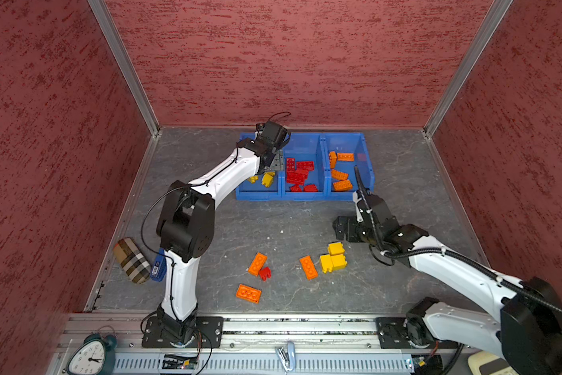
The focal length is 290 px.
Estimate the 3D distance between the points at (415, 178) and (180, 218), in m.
0.88
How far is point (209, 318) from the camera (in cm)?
78.0
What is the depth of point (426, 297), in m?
0.70
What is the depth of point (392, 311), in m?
0.80
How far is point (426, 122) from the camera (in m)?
1.25
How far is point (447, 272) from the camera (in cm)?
52.7
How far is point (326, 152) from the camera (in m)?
1.01
